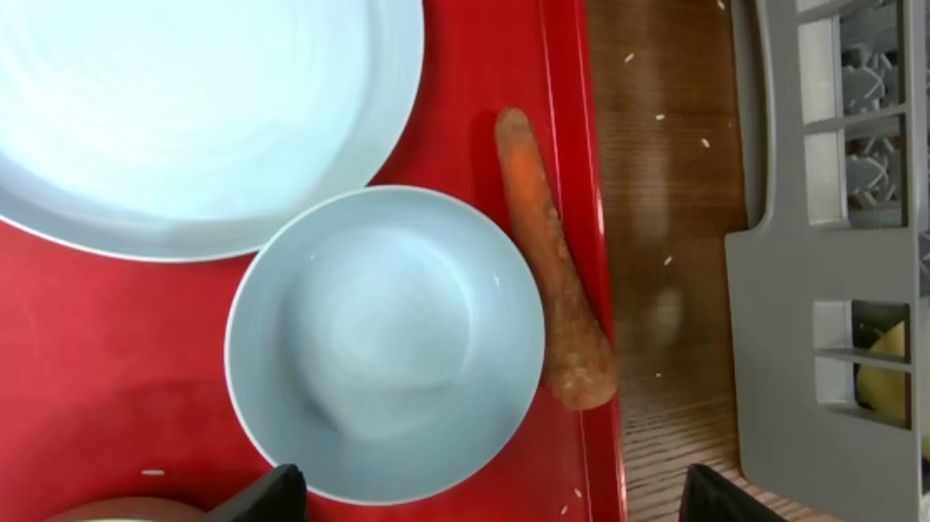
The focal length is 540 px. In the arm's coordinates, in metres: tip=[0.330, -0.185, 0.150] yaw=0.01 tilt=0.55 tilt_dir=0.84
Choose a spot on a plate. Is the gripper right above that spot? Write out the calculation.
Plate: pixel (172, 117)
Going straight down, the gripper lands at: (361, 357)
Offset right in the image ≈ -0.070 m
Offset up in the image ≈ 0.096 m
Image right, in the arm's axes = (cos(yaw), sin(yaw)) = (cos(0.01), sin(0.01)) = (1.000, 0.010)
Image up, in the arm's axes = (-sin(yaw), cos(yaw)) = (-0.010, 1.000)
Move = offset right * image right + offset up * image up = -0.070 * (1.000, 0.010) + 0.096 * (-0.010, 1.000) = (-0.071, 0.095) m
New position = tip + move = (0.330, -0.185) + (-0.071, 0.095) = (0.259, -0.090) m
Distance to move = sqrt((-0.071)^2 + 0.095^2) = 0.119 m
Lined up (within 0.02 m)? 0.119 >= 0.02, so no
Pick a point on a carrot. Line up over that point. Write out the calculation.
Carrot: pixel (581, 377)
Going straight down, the gripper lands at: (361, 357)
Offset right in the image ≈ 0.094 m
Offset up in the image ≈ -0.010 m
Image right, in the arm's axes = (cos(yaw), sin(yaw)) = (cos(0.01), sin(0.01)) = (1.000, 0.010)
Image up, in the arm's axes = (-sin(yaw), cos(yaw)) = (-0.010, 1.000)
Move = offset right * image right + offset up * image up = 0.094 * (1.000, 0.010) + (-0.010) * (-0.010, 1.000) = (0.094, -0.009) m
New position = tip + move = (0.330, -0.185) + (0.094, -0.009) = (0.424, -0.194) m
Distance to move = sqrt(0.094^2 + (-0.009)^2) = 0.094 m
Lined up already (within 0.02 m)? 0.094 >= 0.02, so no
